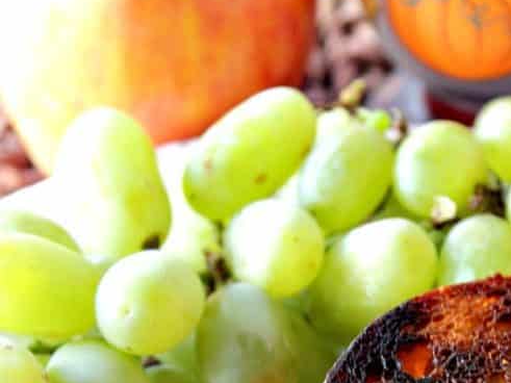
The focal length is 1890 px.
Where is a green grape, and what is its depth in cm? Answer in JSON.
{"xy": [111, 185], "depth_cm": 32.4}
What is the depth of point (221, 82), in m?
0.422
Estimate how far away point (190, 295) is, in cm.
31.1
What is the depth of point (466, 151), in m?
0.341
